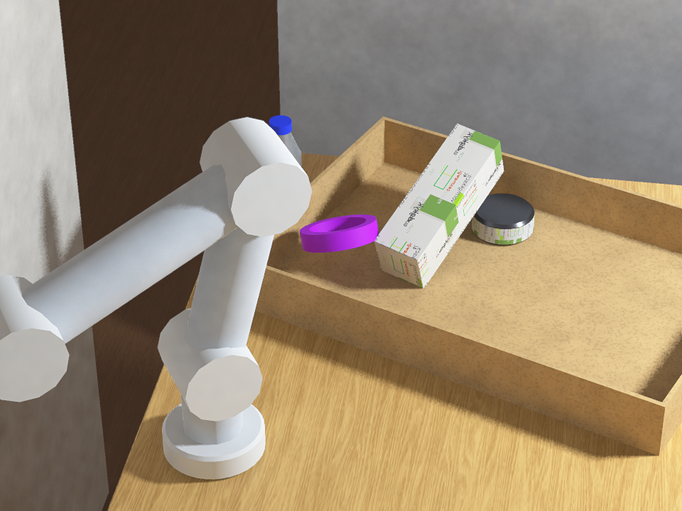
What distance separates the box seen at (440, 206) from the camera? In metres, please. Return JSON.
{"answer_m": 2.48}
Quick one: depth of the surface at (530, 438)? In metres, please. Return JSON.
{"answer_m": 2.25}
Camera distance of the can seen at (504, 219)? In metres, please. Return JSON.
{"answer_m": 2.56}
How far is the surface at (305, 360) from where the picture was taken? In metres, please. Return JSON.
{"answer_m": 2.38}
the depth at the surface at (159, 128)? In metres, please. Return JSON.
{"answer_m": 4.23}
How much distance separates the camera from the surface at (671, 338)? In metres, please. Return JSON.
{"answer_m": 2.40}
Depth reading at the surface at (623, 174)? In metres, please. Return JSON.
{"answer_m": 3.05}
